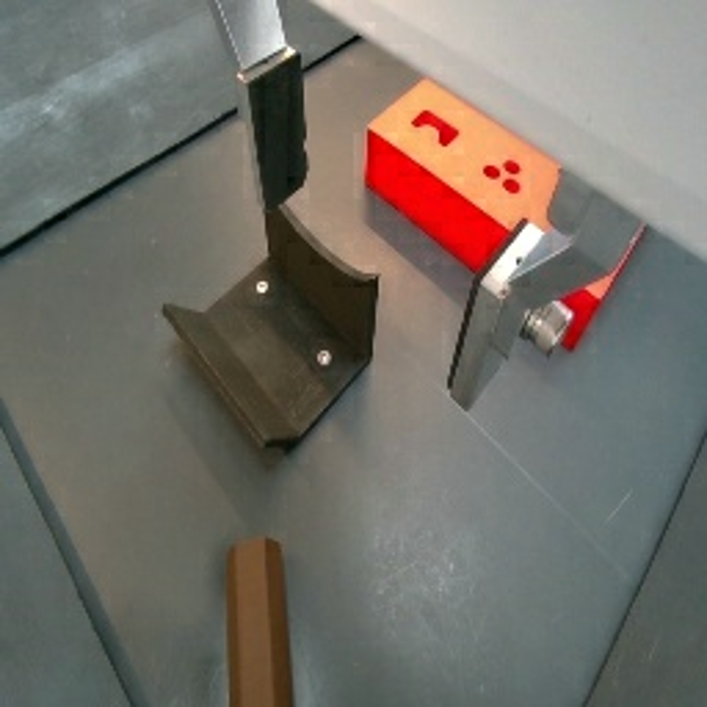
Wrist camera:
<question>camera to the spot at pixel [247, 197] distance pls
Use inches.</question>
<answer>Around 16.8 in.</answer>
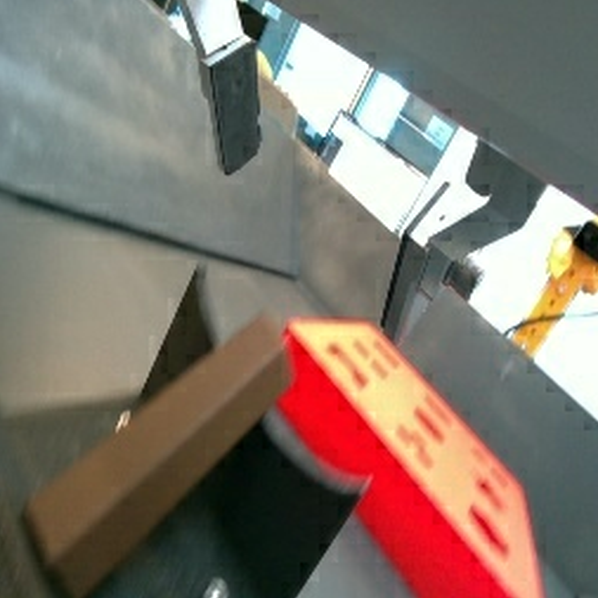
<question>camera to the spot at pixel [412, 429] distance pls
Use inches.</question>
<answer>Around 12.7 in.</answer>
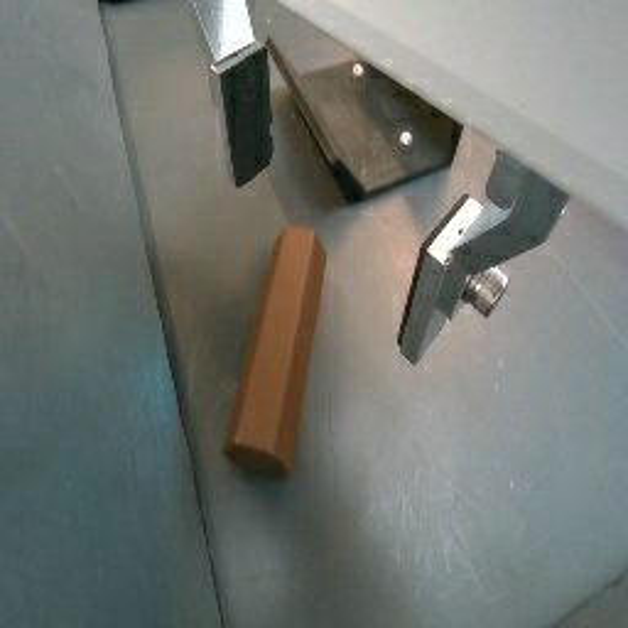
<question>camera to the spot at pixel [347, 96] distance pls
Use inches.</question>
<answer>Around 12.4 in.</answer>
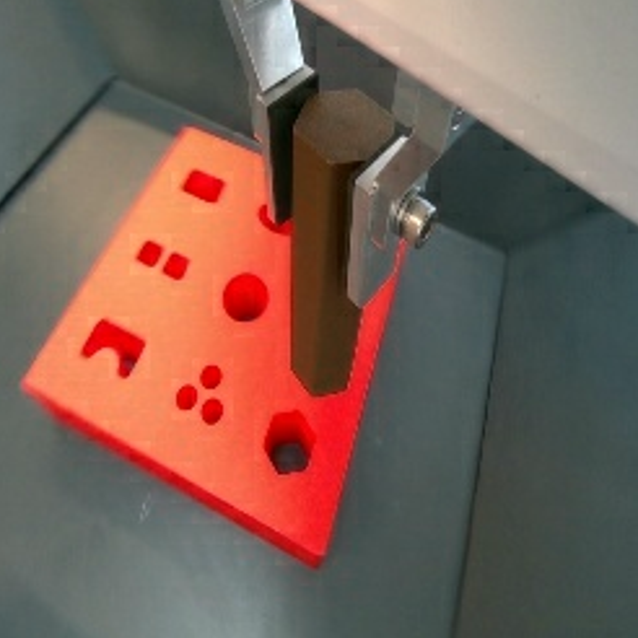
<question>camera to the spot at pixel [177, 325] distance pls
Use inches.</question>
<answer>Around 12.1 in.</answer>
